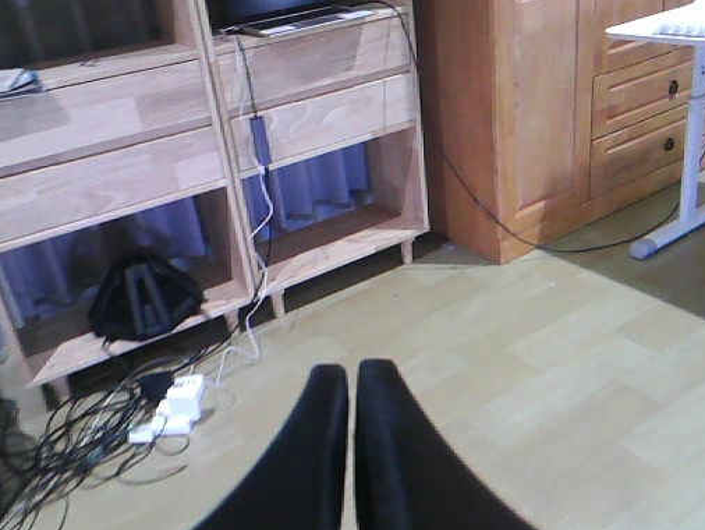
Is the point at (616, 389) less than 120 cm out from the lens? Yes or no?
no

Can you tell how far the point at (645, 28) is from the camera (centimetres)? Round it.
about 175 cm

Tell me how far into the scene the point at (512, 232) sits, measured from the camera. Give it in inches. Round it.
about 82 in

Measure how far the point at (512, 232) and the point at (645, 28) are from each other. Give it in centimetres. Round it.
about 66 cm

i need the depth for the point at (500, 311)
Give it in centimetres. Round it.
about 188 cm

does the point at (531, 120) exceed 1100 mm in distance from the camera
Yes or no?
yes

